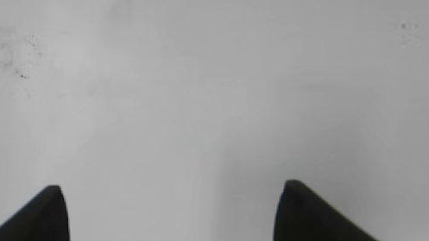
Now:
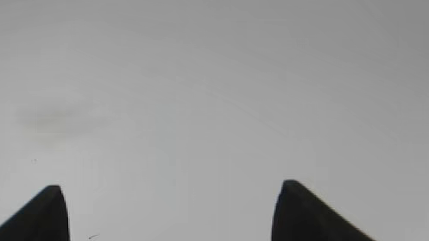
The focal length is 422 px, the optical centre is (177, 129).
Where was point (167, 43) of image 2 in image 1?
[141, 189]
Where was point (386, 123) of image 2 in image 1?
out of view
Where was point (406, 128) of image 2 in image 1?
out of view
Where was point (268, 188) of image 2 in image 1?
out of view
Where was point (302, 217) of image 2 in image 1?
on the gripper
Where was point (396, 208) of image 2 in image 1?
out of view
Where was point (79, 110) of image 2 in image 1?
out of view
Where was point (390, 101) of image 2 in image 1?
out of view
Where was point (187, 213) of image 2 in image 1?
out of view
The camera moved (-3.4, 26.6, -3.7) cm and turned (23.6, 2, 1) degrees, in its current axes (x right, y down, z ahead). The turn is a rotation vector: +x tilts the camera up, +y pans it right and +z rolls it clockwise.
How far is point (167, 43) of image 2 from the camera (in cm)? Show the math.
In image 1: (141, 189)
Lens distortion: small
Corrected for the turn = (141, 189) rotated by (-23.6, -2, -1) degrees = (122, 391)
Parallax in y = 391 - 43 = 348 px
Pixels from centre = 391 - 129 = 262 px
Depth = (focal length * move down - pixels from centre * move ahead) / parallax = (422 * 26.6 - 262 * (-3.7)) / 348 = (11225.2 - (-969.4)) / 348 = 12194.6 / 348 = 35.0 cm
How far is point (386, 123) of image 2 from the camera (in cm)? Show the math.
In image 1: out of view, so can't triangulate
Depth ~ 32.6 cm
